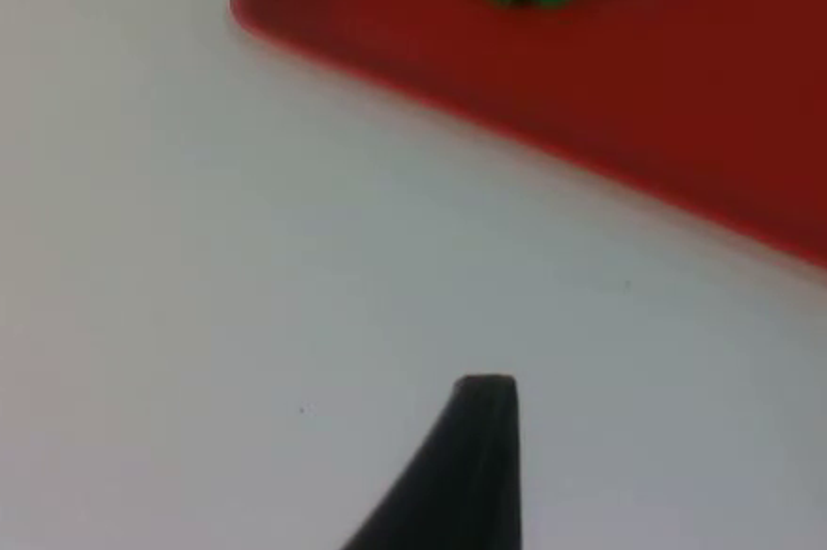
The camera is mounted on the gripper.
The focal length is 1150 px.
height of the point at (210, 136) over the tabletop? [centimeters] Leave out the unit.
0.0
